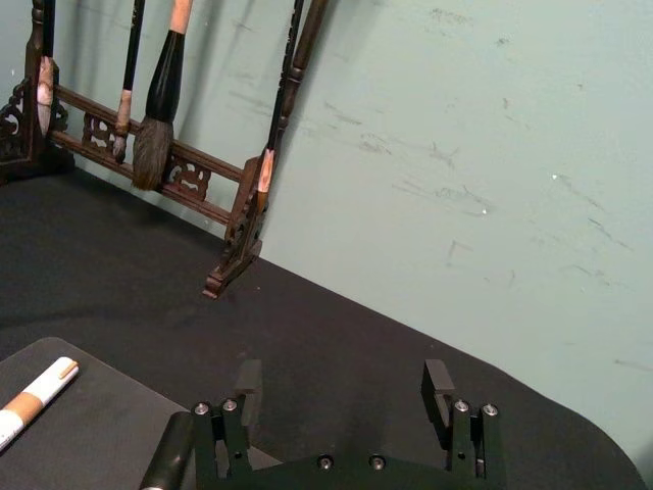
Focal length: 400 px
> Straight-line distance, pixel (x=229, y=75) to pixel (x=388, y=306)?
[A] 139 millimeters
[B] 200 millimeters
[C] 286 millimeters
C
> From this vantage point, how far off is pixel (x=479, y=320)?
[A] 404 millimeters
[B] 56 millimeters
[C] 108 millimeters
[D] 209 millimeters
A
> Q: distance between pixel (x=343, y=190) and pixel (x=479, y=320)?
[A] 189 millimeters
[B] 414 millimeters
A
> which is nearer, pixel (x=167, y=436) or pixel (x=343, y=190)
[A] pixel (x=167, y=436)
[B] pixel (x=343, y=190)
A
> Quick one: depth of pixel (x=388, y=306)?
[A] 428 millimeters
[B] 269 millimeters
A
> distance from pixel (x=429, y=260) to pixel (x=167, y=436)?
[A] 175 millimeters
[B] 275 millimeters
B
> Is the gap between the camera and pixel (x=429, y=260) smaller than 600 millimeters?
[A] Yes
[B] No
A
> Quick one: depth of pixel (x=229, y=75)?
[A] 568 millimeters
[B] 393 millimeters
B
